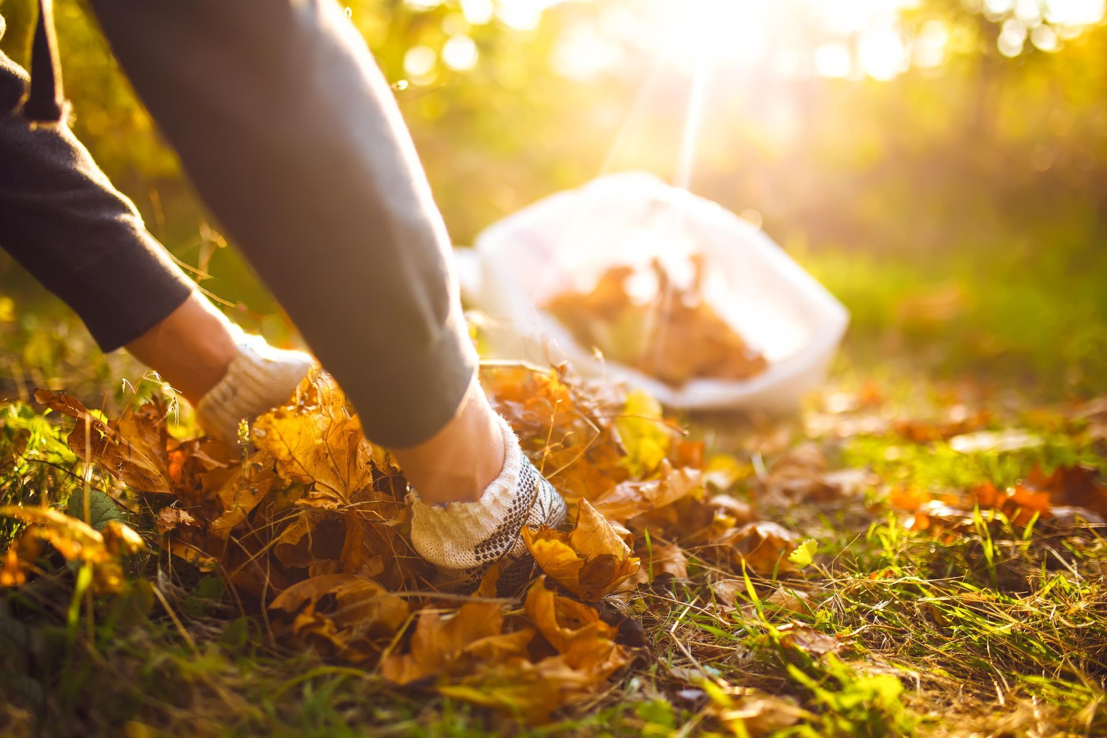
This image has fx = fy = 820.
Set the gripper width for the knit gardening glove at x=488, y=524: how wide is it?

about 9.8 centimetres

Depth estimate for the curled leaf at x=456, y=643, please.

about 51.7 centimetres

